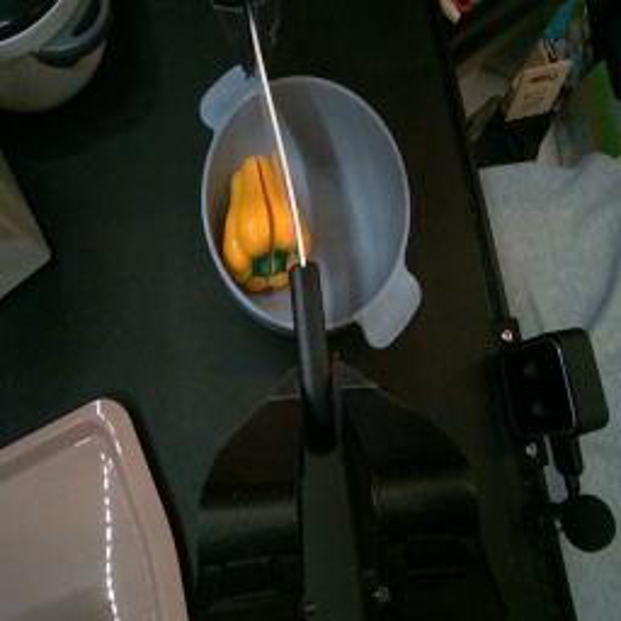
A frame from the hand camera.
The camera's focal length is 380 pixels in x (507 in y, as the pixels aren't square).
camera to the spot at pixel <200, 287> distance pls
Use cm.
24.7
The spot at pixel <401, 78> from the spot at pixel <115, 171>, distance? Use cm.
22.5
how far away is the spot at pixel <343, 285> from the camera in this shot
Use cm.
25.1
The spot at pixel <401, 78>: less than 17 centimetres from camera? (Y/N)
N
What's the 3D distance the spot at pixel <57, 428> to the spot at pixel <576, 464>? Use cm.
30.3
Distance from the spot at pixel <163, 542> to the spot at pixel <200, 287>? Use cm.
11.5
